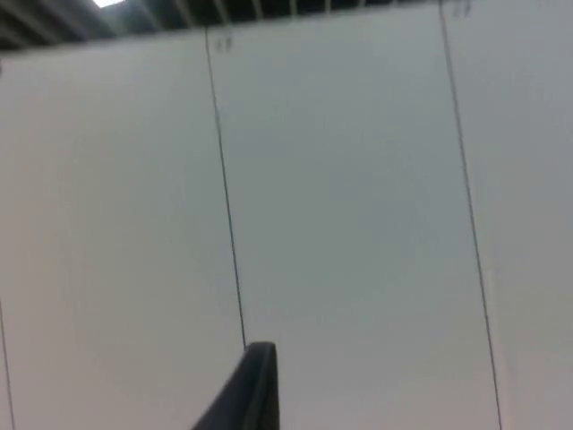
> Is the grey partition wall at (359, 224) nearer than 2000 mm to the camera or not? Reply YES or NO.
YES
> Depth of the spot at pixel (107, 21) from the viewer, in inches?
about 119.2 in
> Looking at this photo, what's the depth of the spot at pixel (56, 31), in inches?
about 116.4 in
